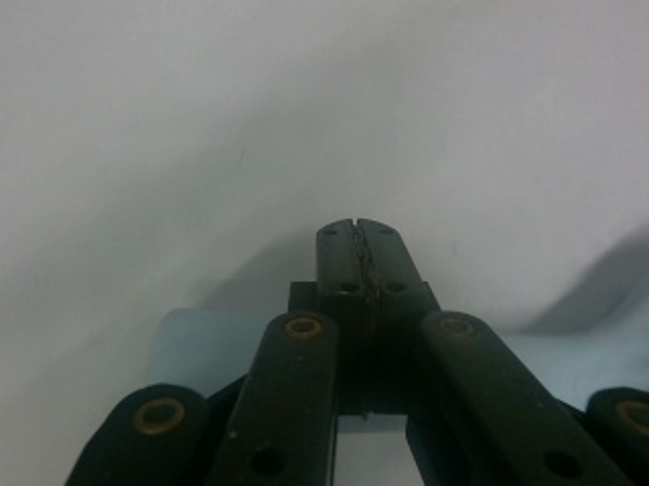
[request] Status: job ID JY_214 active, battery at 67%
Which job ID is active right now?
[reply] The active job ID is JY_214.
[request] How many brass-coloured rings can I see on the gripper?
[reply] Four
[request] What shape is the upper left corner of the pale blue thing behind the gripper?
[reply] That corner is rounded.
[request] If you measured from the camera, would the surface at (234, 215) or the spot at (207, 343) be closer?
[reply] the spot at (207, 343)
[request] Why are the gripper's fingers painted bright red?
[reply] They aren't red; they're black.
